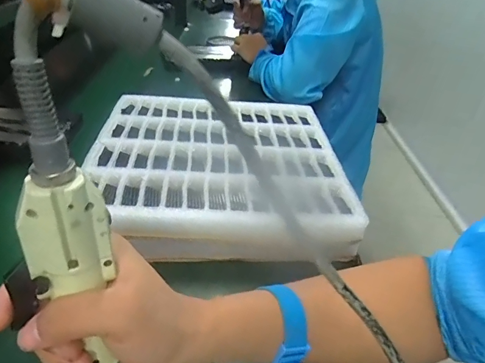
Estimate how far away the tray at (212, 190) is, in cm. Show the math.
Edges: (85, 172), (345, 172)
Physical size ≈ 37.8 cm
Apparent size = 345 - 85 = 260 px
Focal length ≈ 390 px
Depth = focal length × physical size / apparent size = 390 × 37.8 / 260 = 56.7 cm
